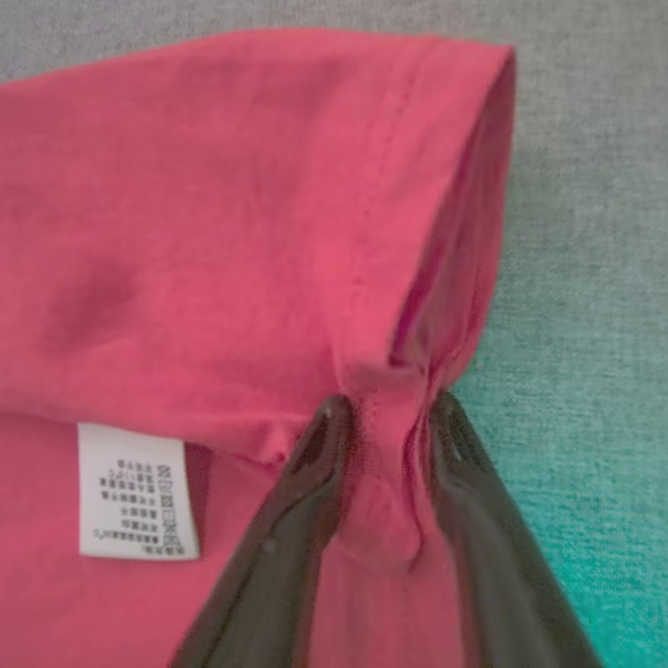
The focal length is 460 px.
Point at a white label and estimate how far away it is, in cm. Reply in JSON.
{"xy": [137, 491], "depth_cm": 9.4}
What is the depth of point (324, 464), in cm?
7.7
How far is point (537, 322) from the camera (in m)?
0.097
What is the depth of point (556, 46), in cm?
10.5
